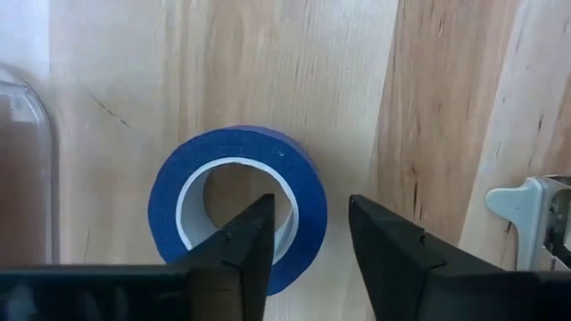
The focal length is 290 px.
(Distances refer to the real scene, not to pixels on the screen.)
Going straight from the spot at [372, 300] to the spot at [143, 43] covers 0.124m.
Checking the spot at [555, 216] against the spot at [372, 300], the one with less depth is the spot at [372, 300].
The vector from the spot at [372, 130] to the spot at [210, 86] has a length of 0.067m.
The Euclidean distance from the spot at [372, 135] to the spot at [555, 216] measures 0.075m.
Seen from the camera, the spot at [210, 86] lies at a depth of 0.115m.
